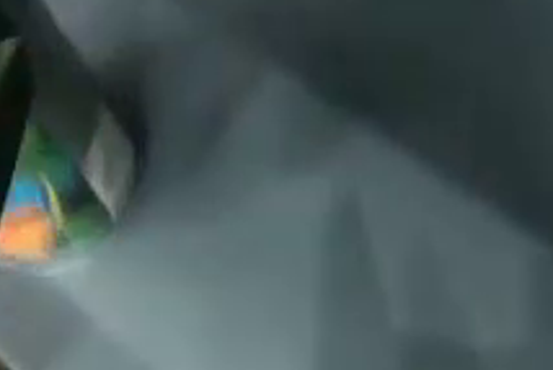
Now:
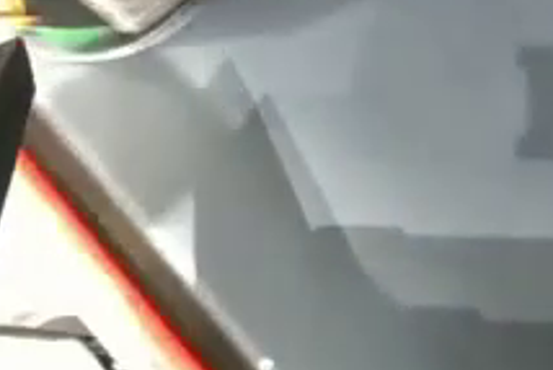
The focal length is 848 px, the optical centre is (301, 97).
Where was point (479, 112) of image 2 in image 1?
[259, 276]
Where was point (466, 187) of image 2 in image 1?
[254, 327]
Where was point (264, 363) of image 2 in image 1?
out of view
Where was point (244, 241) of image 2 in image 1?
out of view
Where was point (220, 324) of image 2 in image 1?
out of view
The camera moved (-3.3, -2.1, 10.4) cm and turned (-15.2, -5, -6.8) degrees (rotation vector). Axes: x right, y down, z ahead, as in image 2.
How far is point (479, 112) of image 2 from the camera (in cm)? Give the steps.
Same point in image 1: (259, 276)
Lens distortion: small
Corrected for the turn = (259, 276) rotated by (15.2, 5, 6.8) degrees = (326, 47)
Disparity in x = 326 - 479 = -153 px
Pixels from centre = 326 - 301 = 25 px
Depth = (focal length · move right - pixels from centre · move ahead) / disparity = (848 · (-3.3) - 25 · 10.4) / (-153) = (-2798.4 - 260) / (-153) = -3058.4 / (-153) = 20.0 cm
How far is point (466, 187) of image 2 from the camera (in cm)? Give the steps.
Same point in image 1: (254, 327)
Lens distortion: small
Corrected for the turn = (254, 327) rotated by (15.2, 5, 6.8) degrees = (316, 94)
Disparity in x = 316 - 466 = -150 px
Pixels from centre = 316 - 301 = 15 px
Depth = (focal length · move right - pixels from centre · move ahead) / disparity = (848 · (-3.3) - 15 · 10.4) / (-150) = (-2798.4 - 156) / (-150) = -2954.4 / (-150) = 19.7 cm
